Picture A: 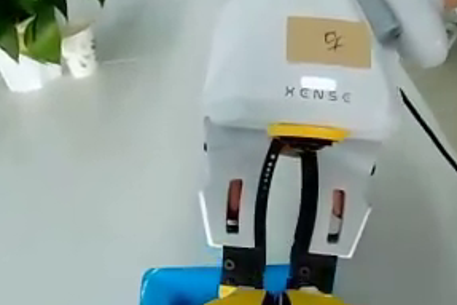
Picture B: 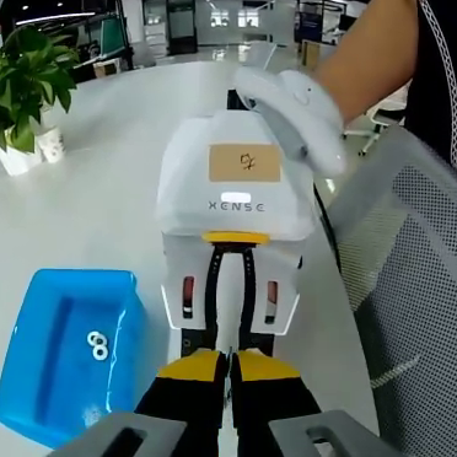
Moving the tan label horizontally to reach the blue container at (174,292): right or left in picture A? left
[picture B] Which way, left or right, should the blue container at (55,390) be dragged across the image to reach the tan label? right
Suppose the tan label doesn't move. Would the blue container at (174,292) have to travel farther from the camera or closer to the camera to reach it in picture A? closer
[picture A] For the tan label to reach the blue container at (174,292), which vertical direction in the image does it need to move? down
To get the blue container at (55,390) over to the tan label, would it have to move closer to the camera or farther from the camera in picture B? closer
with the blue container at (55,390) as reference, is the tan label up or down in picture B up
